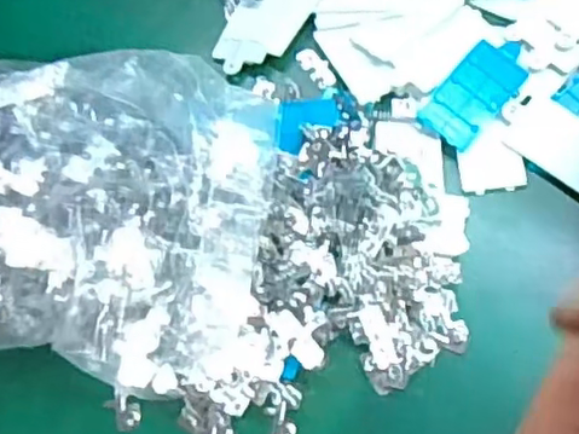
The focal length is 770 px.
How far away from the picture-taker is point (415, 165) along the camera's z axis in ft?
1.27

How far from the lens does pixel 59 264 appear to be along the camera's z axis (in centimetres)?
36.7

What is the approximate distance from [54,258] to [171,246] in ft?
0.17

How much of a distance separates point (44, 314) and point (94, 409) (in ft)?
0.16

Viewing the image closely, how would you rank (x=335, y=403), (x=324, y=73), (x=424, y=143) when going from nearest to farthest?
(x=335, y=403)
(x=424, y=143)
(x=324, y=73)

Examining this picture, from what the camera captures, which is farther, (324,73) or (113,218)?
(324,73)

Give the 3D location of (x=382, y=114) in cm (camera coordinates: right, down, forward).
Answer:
(5.0, -5.4, 40.6)

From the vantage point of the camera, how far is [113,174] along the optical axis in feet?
1.22

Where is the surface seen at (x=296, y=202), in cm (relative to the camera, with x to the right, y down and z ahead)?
(0.4, -0.7, 37.5)

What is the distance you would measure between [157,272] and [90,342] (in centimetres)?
4.2

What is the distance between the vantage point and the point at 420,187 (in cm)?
38.0

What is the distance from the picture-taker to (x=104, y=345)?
0.36m

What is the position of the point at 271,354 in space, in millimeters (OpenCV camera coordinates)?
(-8, 63, 355)

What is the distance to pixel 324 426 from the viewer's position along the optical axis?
1.147 ft

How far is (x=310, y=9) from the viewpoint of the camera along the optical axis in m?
0.45

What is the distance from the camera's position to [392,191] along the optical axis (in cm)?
37.9

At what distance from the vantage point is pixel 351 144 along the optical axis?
394 millimetres

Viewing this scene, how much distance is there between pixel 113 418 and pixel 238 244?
9.9 cm

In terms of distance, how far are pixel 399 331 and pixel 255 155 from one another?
0.11 m

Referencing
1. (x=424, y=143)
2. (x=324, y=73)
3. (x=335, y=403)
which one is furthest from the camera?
(x=324, y=73)

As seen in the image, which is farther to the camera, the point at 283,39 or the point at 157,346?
the point at 283,39

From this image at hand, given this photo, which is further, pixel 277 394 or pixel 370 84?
pixel 370 84

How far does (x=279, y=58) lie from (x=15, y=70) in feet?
0.43
